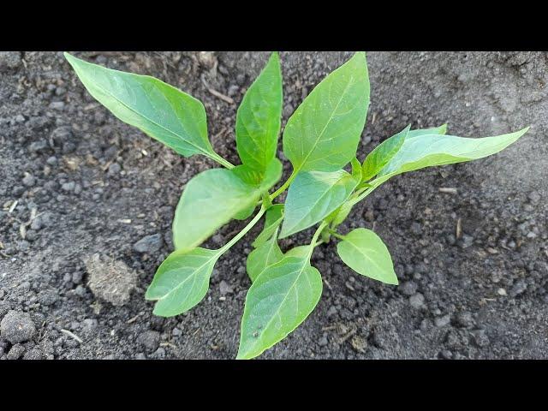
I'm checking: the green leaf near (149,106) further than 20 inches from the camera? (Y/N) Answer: N
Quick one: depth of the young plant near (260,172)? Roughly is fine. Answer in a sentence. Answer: The camera is separated from the young plant near (260,172) by 11 inches.
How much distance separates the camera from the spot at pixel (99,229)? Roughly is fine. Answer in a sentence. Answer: The camera sees the spot at pixel (99,229) at a depth of 15 inches.
